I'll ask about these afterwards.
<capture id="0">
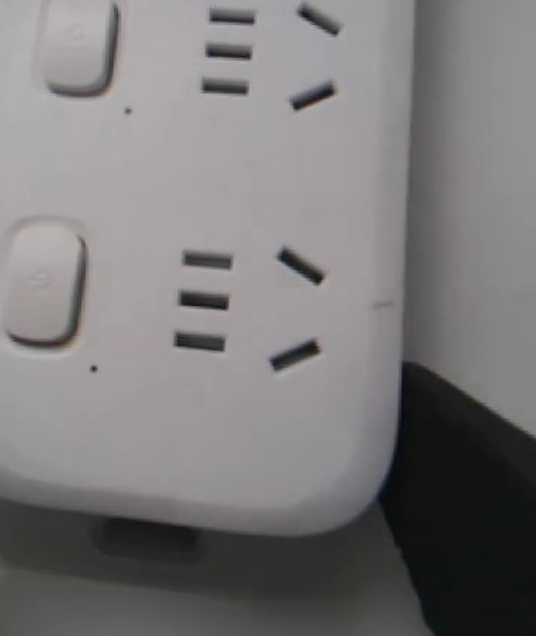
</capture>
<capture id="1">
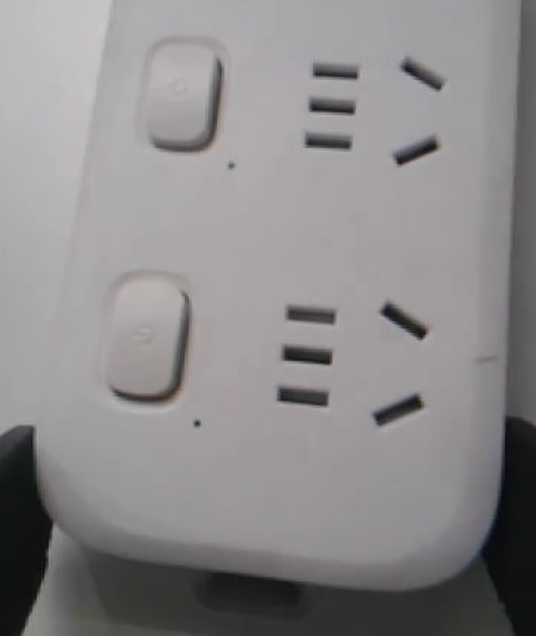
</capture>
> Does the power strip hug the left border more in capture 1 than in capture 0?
no
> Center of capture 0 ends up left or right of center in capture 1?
right
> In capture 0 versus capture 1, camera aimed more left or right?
right
